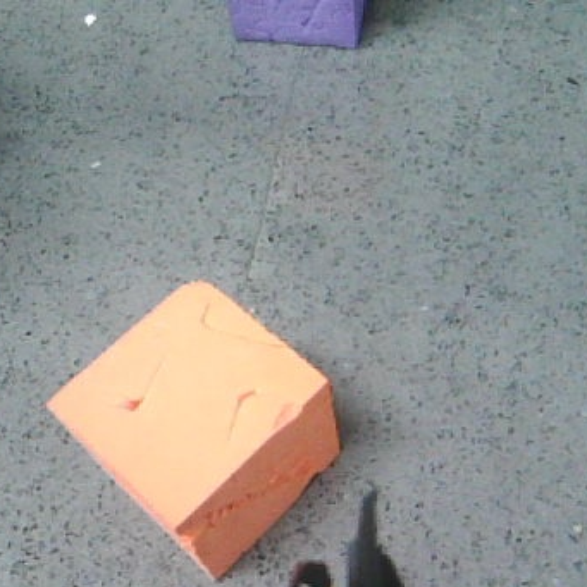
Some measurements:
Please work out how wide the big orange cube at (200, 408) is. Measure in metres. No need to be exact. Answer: Roughly 0.08 m.
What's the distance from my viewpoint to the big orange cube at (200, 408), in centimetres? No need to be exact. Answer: Roughly 25 cm.
